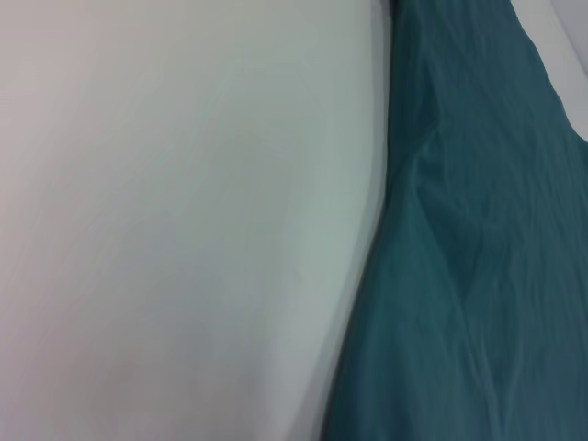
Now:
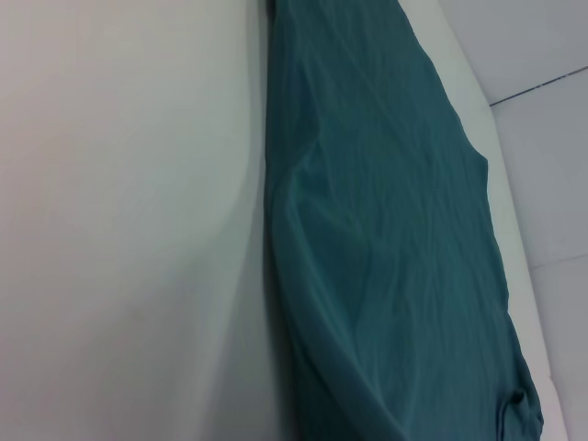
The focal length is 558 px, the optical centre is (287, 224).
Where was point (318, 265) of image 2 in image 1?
[434, 243]
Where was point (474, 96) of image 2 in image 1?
[576, 77]
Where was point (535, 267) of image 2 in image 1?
out of view
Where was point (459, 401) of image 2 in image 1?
[558, 378]
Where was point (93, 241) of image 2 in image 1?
[269, 216]
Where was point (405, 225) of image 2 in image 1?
[509, 209]
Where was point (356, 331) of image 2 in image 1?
[466, 304]
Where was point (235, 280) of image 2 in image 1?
[368, 253]
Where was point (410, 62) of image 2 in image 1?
[513, 46]
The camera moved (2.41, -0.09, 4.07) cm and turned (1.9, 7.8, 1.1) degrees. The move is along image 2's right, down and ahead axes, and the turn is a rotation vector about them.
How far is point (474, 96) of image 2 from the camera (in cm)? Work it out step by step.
Same point in image 1: (576, 77)
Lens distortion: small
Without the rotation = (576, 77) rotated by (-1.9, -7.8, -1.1) degrees = (481, 100)
Disparity in x = 481 − 474 = 7 px, too small to triangulate
Estimated depth ≈ 101.7 cm
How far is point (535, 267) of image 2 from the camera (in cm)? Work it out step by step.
Same point in image 1: out of view, so can't triangulate
Estimated depth ≈ 95.5 cm
